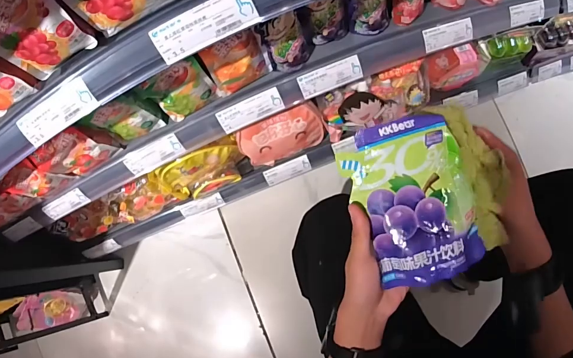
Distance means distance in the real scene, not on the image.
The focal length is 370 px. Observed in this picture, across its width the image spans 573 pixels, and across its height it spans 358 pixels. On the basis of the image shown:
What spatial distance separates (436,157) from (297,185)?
0.581 m

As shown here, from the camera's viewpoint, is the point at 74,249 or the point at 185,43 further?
the point at 74,249

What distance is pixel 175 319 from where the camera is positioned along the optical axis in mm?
904

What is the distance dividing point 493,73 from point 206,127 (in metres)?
0.653

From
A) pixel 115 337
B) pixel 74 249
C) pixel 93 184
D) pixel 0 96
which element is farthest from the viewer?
pixel 115 337

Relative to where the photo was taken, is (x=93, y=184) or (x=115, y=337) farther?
(x=115, y=337)

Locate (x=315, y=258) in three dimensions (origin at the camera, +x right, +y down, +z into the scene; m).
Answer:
(0.051, 0.135, 0.615)

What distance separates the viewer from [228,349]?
87.8 cm

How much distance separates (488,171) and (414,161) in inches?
3.32

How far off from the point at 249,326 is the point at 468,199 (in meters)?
0.703

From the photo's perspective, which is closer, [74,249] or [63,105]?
[63,105]

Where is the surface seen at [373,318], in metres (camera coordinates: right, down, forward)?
(0.099, 0.150, 0.372)

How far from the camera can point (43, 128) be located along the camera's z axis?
32.3cm

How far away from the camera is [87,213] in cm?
70.0

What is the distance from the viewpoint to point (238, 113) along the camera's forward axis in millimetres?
534

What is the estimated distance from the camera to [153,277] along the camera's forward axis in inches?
36.28

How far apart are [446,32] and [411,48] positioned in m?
0.071

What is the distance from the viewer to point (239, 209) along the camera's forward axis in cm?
92.7

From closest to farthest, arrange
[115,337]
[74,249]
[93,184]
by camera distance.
[93,184] < [74,249] < [115,337]

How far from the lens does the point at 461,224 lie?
34.0 cm

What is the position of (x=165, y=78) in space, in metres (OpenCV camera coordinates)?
(-0.149, -0.130, 0.432)

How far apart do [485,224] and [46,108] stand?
46.3 cm

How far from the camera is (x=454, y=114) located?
357 mm
